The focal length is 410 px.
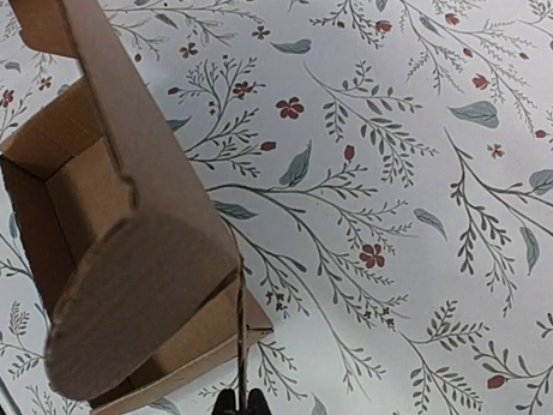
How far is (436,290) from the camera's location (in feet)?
0.69

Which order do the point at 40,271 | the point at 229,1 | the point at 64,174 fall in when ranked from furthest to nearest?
the point at 229,1, the point at 64,174, the point at 40,271

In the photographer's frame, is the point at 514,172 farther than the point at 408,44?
No

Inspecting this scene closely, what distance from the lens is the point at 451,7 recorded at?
0.26 meters

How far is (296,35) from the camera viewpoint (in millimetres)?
271

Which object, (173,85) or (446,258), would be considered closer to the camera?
(446,258)

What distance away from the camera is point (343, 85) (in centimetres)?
25.4

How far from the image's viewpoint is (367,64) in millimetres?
256

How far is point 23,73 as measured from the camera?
307 millimetres

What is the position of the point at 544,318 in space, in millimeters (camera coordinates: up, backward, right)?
(-63, -195, 154)

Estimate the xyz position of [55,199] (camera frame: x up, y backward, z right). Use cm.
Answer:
(0.5, -25.4, -15.2)

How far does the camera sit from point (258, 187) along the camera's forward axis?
0.24 metres

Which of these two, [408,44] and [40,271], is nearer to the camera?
[40,271]

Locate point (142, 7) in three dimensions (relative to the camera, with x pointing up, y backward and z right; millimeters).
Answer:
(169, -304, -111)

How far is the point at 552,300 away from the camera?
197mm

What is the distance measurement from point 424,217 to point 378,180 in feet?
0.11

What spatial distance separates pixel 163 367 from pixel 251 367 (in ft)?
0.16

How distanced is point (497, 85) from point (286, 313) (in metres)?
0.20

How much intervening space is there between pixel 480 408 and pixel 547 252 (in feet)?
0.32

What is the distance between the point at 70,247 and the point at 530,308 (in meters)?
0.28

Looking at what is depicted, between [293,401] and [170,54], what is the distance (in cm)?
24.8

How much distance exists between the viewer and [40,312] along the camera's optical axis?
0.24 meters

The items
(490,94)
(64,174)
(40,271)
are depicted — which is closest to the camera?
(40,271)
